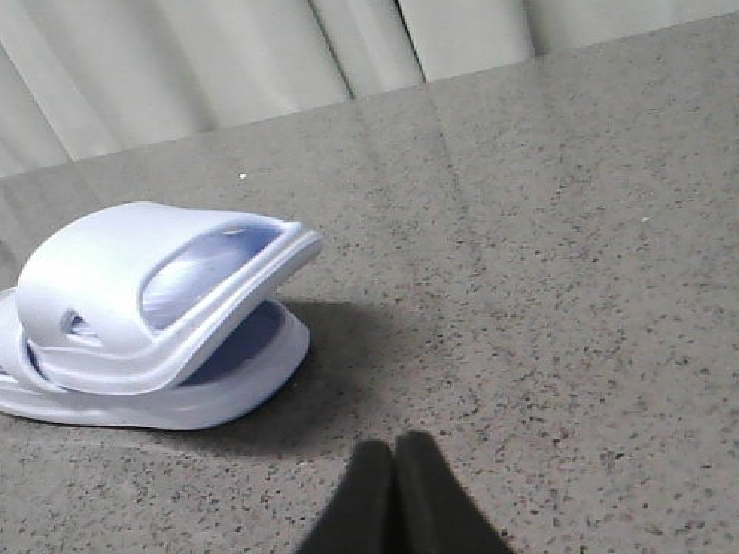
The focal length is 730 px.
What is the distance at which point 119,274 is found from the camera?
285mm

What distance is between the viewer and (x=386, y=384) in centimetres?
31.6

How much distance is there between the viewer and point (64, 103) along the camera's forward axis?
0.80 metres

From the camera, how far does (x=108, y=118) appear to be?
31.83 inches

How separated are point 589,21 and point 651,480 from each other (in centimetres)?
43.2

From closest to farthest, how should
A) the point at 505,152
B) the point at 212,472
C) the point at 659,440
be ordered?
the point at 659,440, the point at 212,472, the point at 505,152

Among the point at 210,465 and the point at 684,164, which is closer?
the point at 210,465

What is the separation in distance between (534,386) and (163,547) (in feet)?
0.52

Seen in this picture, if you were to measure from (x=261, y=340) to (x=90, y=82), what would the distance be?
565mm

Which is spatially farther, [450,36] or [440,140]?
[450,36]

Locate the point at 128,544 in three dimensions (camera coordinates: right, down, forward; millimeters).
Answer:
(-96, 107, 296)

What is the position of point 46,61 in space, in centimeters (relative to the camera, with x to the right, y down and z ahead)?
(-33.0, -22.0, 77.1)

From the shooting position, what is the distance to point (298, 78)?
68.7 cm

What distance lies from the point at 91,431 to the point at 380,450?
31.0 centimetres

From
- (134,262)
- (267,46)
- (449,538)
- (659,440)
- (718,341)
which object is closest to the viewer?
(449,538)

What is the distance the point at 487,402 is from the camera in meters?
0.28

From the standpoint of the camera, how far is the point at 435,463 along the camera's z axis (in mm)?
100

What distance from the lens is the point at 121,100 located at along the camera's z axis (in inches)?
31.07

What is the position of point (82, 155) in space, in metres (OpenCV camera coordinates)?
(-0.324, -0.137, 0.846)

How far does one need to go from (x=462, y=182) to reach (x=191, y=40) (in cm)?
39.4

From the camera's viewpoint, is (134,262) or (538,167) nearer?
(134,262)

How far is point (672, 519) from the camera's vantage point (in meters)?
0.21

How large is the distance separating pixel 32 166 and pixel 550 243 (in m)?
0.73
